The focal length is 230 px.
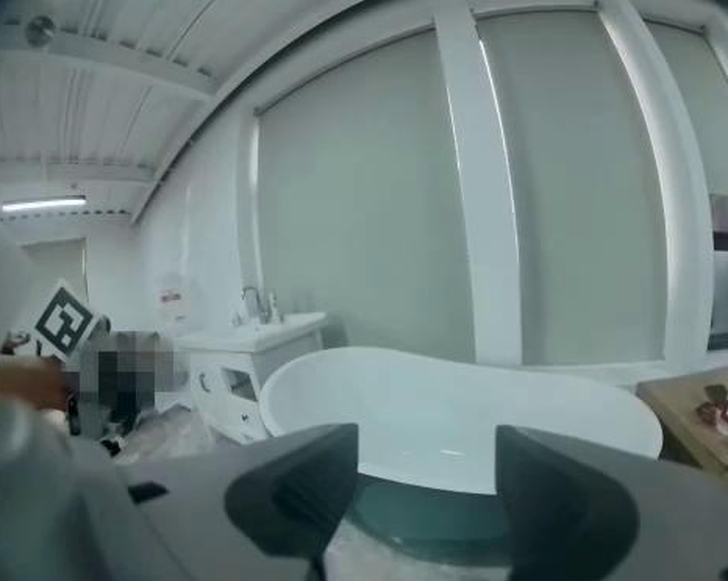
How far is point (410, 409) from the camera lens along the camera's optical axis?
0.97 m

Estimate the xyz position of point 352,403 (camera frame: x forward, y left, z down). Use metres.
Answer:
(0.989, 0.067, 0.496)

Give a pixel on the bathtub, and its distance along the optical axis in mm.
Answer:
[464,406], 877 mm

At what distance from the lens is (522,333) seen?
0.88 meters

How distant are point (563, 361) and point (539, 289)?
0.40m

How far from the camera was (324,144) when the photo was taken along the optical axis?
1504 millimetres

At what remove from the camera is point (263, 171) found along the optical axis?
6.106 feet

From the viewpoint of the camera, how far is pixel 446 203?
111.2 cm

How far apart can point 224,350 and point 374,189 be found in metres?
1.15

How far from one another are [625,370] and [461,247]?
3.409ft

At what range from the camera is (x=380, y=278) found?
52.88 inches

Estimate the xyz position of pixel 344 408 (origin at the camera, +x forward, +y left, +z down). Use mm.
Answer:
(960, 100, 502)

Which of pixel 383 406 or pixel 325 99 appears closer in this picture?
pixel 383 406

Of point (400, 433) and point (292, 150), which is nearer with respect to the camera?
point (400, 433)

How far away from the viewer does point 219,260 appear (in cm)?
196.6

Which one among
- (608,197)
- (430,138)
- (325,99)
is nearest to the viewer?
(608,197)

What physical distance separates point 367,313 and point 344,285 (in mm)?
232

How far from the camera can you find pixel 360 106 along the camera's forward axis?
52.78 inches
